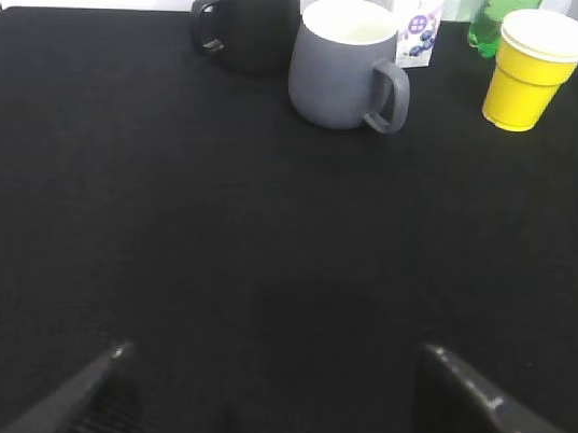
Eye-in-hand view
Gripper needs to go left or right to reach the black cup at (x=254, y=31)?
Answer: Left
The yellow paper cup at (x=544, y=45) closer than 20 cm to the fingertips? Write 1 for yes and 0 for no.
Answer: 0
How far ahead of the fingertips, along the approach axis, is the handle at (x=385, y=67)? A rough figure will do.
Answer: 33 cm
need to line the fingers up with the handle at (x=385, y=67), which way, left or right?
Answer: Right
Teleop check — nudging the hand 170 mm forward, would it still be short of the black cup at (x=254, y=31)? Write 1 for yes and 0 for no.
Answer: 1
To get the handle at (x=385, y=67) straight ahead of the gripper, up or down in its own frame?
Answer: Up
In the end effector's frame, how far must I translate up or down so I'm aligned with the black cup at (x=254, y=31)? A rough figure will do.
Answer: Up by 8 cm
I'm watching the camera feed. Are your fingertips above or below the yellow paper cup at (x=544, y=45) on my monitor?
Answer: Below
